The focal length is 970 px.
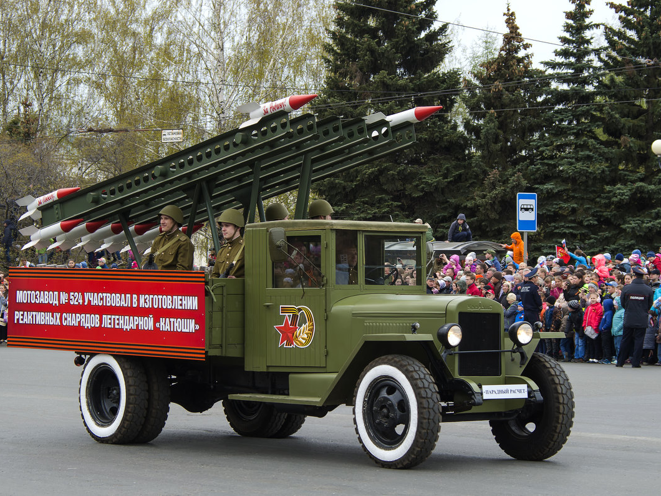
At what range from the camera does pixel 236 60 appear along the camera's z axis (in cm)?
4045

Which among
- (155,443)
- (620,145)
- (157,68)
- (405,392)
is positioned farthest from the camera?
(157,68)

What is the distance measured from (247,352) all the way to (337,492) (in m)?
2.57

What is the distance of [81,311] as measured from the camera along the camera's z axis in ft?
33.7

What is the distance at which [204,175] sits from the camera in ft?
32.5

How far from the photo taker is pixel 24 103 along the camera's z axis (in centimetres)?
4620

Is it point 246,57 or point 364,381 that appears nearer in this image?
point 364,381

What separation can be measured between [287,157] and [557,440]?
12.9ft

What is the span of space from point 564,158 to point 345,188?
822 centimetres

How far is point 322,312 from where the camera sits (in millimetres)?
8909

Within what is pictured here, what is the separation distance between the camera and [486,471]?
813 cm

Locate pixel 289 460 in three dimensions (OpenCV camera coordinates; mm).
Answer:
(-370, 1928, 8797)

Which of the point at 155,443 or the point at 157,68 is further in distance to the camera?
the point at 157,68

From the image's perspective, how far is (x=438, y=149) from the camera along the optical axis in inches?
1487

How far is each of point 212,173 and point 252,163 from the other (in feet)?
1.36

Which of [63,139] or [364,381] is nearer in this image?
[364,381]

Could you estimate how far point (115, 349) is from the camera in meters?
9.90

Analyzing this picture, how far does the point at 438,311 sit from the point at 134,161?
3589 centimetres

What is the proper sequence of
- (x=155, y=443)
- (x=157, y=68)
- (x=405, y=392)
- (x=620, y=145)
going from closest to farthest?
(x=405, y=392) → (x=155, y=443) → (x=620, y=145) → (x=157, y=68)

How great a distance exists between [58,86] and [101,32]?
11.2 ft

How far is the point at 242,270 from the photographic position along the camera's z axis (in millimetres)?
9642

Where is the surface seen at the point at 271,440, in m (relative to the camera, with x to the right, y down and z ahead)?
(-0.63, 2.06, 10.38)

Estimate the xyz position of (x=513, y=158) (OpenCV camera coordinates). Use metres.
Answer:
(7.00, -3.41, 36.98)
